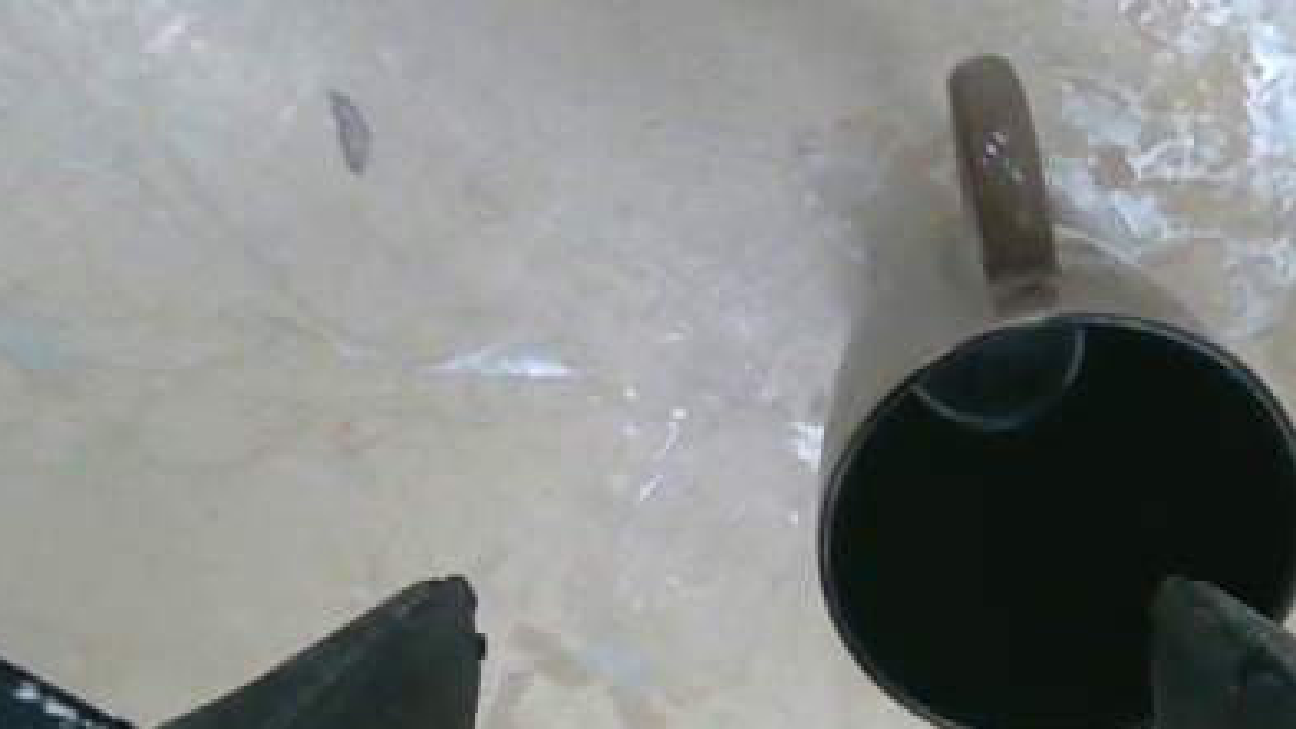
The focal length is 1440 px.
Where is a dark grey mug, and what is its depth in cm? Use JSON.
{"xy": [1063, 453], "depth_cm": 26.2}
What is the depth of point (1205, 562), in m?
0.215
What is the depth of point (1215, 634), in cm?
13.1
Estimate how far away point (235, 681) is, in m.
0.301
